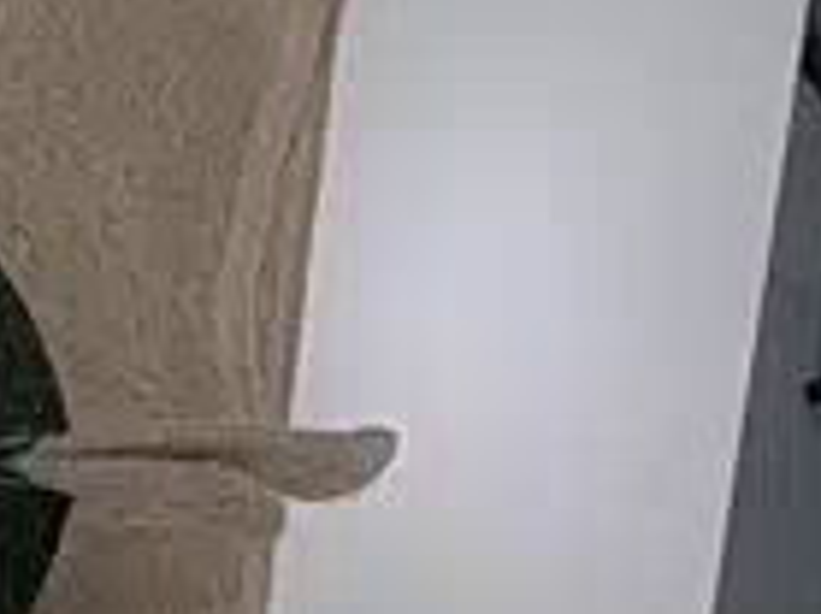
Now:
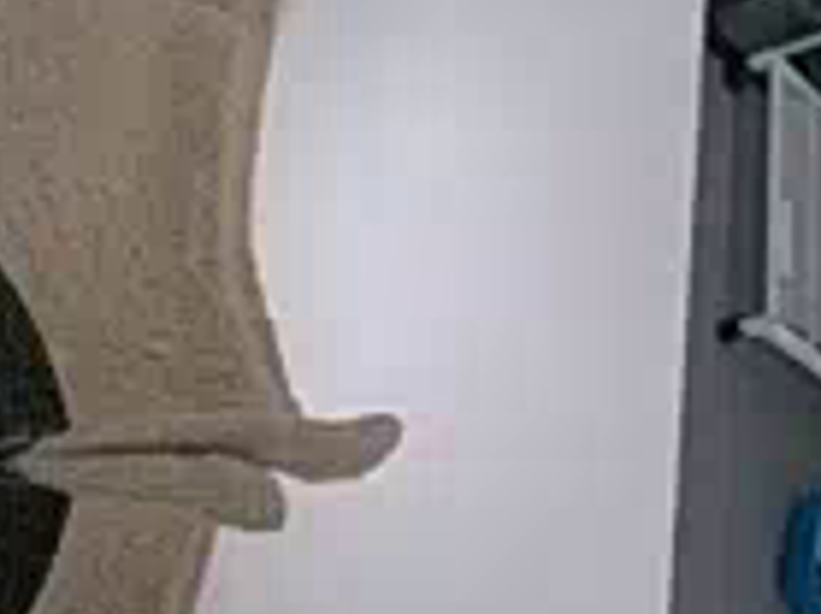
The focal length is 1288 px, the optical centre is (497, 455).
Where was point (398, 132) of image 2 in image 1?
[428, 255]
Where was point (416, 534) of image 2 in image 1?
out of view
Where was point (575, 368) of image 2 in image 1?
[606, 517]
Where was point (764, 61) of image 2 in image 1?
out of view
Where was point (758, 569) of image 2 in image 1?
out of view
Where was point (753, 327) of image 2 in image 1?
out of view
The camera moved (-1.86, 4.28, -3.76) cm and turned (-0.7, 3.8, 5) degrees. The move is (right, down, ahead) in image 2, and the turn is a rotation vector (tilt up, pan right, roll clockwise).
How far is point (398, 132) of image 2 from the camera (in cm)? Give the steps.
In image 1: (428, 255)
Lens distortion: small
Without the rotation = (428, 255) rotated by (0.7, -3.8, -5) degrees = (324, 248)
Parallax in y = 248 - 132 = 116 px
Pixels from centre = 248 - 455 = -207 px
Depth = (focal length × move down - pixels from centre × move ahead) / parallax = (1288 × 4.28 - (-207) × (-3.76)) / 116 = (5512.64 - 778.32) / 116 = 4734.32 / 116 = 40.8 cm
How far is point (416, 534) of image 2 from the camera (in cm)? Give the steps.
In image 1: out of view, so can't triangulate
Depth ≈ 37.5 cm
